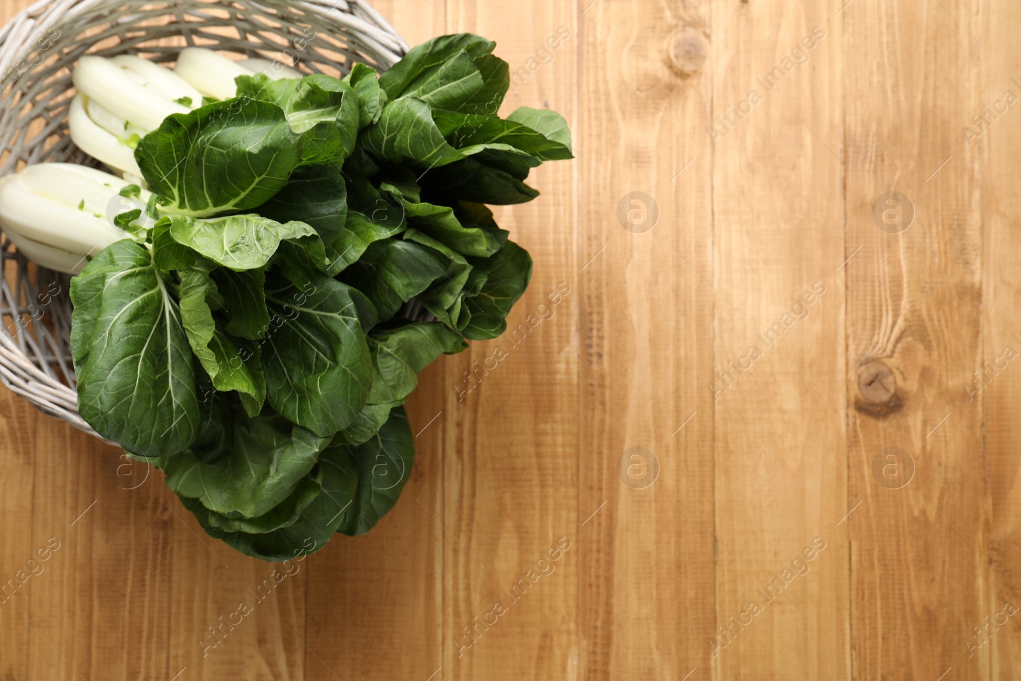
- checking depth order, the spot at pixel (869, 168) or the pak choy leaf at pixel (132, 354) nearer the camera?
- For the spot at pixel (869, 168) versus the pak choy leaf at pixel (132, 354), closer to the camera is the pak choy leaf at pixel (132, 354).
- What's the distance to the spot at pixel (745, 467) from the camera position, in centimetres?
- The camera sees the spot at pixel (745, 467) at a depth of 80.9cm.
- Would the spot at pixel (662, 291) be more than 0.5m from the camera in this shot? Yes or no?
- Yes.
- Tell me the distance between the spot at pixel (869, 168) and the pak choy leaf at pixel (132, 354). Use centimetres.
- Going straight from the spot at pixel (869, 168) to the pak choy leaf at pixel (132, 354) covers 53.7cm.
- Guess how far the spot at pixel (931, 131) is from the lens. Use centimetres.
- The spot at pixel (931, 131) has a depth from the camera of 83.0cm.
